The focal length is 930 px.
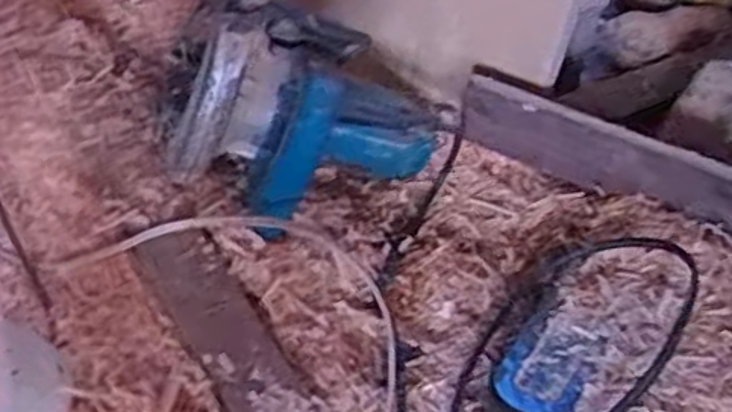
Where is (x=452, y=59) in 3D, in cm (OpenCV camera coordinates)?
(7.9, -13.3, 85.2)

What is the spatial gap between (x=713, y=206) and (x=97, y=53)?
1.923 ft

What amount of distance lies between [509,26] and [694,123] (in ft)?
0.631

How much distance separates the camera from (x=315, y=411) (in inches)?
24.79

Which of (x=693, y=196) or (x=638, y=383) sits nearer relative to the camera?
(x=638, y=383)

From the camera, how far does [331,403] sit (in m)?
0.647

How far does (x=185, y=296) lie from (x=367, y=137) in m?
0.198

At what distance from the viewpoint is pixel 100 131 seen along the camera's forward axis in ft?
2.716

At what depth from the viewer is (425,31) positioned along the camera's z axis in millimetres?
861

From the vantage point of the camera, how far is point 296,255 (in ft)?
2.481

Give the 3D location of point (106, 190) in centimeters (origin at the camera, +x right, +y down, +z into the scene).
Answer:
(-21.5, -1.3, 77.6)

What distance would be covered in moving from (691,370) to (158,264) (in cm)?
40.7

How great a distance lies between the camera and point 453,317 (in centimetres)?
71.8

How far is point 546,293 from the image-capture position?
703 mm

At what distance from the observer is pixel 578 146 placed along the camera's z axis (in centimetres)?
76.3

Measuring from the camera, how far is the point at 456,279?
746 mm

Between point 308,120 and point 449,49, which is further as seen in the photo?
point 449,49

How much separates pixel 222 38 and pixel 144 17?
0.365 m

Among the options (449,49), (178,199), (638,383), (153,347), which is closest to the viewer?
(638,383)

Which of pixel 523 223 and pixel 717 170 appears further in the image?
pixel 523 223

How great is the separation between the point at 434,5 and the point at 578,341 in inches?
13.90

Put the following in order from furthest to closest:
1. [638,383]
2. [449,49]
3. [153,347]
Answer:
1. [449,49]
2. [153,347]
3. [638,383]

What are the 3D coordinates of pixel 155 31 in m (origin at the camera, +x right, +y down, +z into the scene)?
(-0.225, -0.187, 1.002)
